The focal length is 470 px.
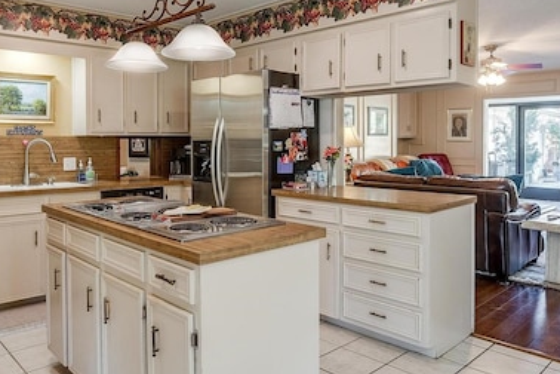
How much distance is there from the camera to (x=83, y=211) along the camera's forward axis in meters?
2.48

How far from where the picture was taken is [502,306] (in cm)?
404

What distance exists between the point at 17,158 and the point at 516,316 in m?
4.31

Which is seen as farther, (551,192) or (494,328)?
(551,192)

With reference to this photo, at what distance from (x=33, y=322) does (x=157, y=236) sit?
215cm

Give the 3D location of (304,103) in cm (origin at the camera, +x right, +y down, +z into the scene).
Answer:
(20, -74, 415)

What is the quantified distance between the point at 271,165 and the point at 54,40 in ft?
7.41

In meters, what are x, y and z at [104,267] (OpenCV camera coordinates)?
(-0.82, 0.37, 2.17)

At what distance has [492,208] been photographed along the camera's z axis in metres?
4.61

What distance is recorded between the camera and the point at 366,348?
3.17m

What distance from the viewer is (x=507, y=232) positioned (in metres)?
4.59

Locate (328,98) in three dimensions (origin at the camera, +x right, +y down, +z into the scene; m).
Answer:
(0.41, -0.79, 4.23)

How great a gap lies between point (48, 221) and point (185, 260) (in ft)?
4.72

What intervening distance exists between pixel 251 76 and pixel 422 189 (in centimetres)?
206

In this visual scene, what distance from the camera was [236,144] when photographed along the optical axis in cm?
400

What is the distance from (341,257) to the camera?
335cm

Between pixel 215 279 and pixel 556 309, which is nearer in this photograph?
pixel 215 279

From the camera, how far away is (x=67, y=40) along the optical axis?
4.11 meters

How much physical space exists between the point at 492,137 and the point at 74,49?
889 centimetres

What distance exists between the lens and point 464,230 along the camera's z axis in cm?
329

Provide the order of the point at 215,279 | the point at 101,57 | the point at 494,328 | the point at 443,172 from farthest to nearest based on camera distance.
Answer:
1. the point at 443,172
2. the point at 101,57
3. the point at 494,328
4. the point at 215,279

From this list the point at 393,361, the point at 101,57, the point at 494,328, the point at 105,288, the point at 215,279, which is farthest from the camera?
the point at 101,57

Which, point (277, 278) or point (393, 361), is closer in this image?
point (277, 278)
